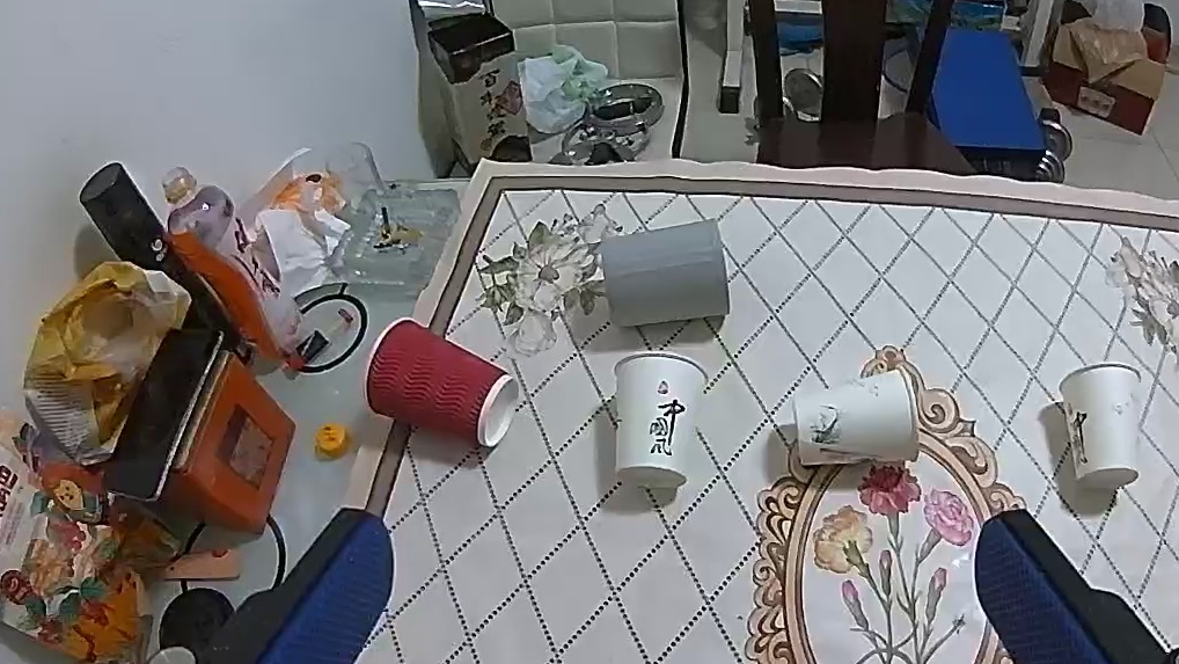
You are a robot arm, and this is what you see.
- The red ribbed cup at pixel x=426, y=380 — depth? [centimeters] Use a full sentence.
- Seen from the camera, the red ribbed cup at pixel x=426, y=380 lies at a depth of 53 cm.
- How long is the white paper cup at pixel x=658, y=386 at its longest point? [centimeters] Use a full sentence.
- The estimated length of the white paper cup at pixel x=658, y=386 is 10 cm.
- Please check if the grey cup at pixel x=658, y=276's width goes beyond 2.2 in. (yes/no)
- yes
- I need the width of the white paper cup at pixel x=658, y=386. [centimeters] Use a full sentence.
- The real-world width of the white paper cup at pixel x=658, y=386 is close to 6 cm.
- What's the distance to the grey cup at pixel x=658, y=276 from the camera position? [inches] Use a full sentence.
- The grey cup at pixel x=658, y=276 lies at roughly 23 in from the camera.
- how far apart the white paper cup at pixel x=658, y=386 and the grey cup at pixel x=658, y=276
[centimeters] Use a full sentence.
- Between the white paper cup at pixel x=658, y=386 and the grey cup at pixel x=658, y=276, the distance is 11 cm.
